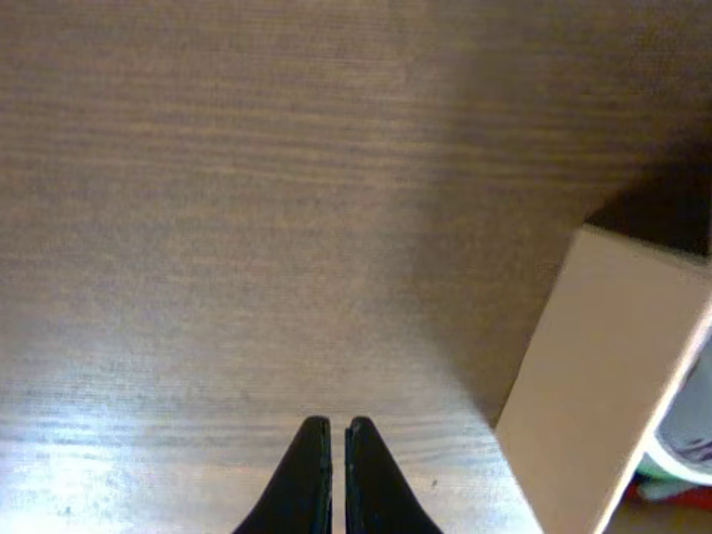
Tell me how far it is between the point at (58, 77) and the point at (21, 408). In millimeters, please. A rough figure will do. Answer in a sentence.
The Euclidean distance from the point at (58, 77) to the point at (21, 408) measures 194 mm.

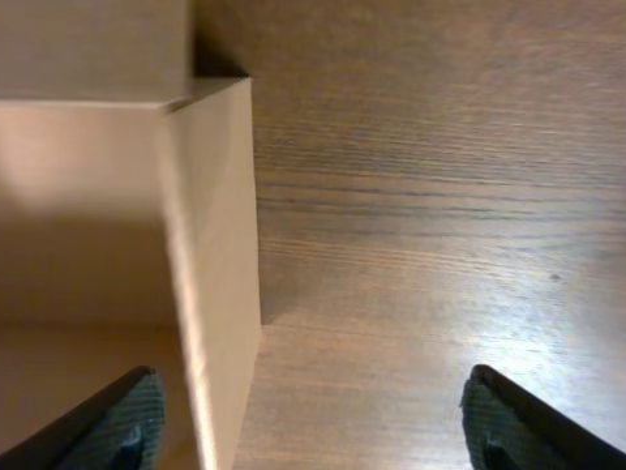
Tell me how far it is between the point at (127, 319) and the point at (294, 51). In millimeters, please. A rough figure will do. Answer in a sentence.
The Euclidean distance from the point at (127, 319) to the point at (294, 51) measures 168 mm.

